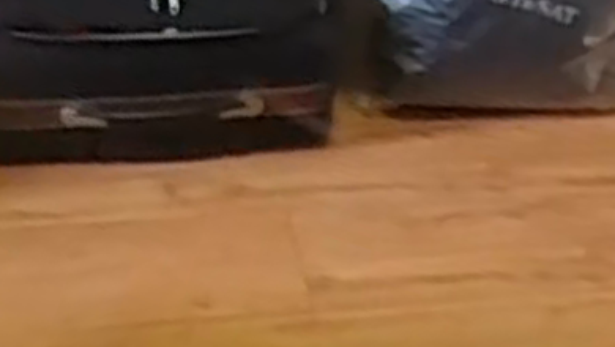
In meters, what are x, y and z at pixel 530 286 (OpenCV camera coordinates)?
(0.256, 0.129, 1.295)

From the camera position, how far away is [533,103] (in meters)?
1.54

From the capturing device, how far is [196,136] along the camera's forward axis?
4.552ft

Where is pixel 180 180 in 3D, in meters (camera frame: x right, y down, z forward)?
(-0.155, 0.009, 1.384)

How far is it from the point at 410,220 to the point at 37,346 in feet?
1.53

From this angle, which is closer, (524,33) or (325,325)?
(325,325)

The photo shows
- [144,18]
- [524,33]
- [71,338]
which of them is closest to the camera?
[71,338]

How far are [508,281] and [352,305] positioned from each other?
7.51 inches

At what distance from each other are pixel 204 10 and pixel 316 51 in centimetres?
14.9

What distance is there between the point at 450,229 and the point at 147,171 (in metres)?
0.38

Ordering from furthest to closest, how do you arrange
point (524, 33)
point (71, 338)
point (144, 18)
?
point (524, 33), point (144, 18), point (71, 338)

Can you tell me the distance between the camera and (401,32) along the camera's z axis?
4.676 ft

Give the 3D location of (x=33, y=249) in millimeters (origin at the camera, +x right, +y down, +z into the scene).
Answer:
(-312, 87, 1293)

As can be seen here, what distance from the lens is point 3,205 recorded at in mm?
1341

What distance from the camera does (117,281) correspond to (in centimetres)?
125.6

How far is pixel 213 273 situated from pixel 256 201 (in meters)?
0.12

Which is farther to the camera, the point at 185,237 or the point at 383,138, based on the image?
the point at 383,138

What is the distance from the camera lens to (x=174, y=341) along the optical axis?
3.899ft

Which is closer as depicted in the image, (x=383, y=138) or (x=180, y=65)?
(x=180, y=65)

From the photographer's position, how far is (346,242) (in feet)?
4.34

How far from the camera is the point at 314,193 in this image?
1387 mm

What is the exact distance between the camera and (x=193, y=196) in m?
1.36

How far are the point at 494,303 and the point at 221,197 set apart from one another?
1.134 ft
